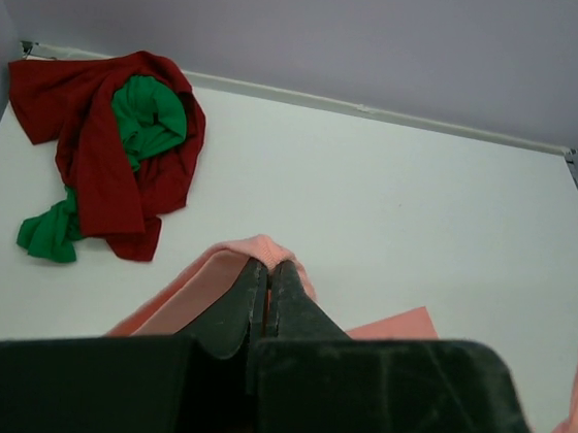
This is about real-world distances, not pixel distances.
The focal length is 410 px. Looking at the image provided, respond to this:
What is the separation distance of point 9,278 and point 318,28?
1.894ft

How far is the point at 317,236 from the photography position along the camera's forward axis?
640 millimetres

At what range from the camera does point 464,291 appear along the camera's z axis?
0.666m

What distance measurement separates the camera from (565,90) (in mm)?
782

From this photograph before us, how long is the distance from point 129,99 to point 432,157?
55.9 centimetres

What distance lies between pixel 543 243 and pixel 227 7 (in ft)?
2.326

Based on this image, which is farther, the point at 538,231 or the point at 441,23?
the point at 538,231

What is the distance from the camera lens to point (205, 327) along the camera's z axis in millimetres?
84

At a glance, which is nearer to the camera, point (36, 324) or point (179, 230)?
point (36, 324)

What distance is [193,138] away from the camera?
612mm

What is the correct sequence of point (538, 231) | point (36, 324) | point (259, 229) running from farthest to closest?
point (538, 231), point (259, 229), point (36, 324)

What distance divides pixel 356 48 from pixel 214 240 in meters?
0.410

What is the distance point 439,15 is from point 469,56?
0.111m

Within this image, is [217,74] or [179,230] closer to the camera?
[179,230]

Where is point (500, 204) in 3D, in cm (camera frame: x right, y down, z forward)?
(41.2, -2.3, 78.3)

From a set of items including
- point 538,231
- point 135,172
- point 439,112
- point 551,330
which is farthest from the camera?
point 439,112

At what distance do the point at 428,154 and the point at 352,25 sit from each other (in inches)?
11.42

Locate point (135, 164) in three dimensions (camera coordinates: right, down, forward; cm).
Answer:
(-20.9, -7.1, 55.1)

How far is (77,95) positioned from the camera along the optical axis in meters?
0.545

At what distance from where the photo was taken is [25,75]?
0.617 metres

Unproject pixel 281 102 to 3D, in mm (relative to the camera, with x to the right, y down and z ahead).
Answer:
(-14, -212, 755)

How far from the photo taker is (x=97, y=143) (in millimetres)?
529

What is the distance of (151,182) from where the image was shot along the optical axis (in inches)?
22.37
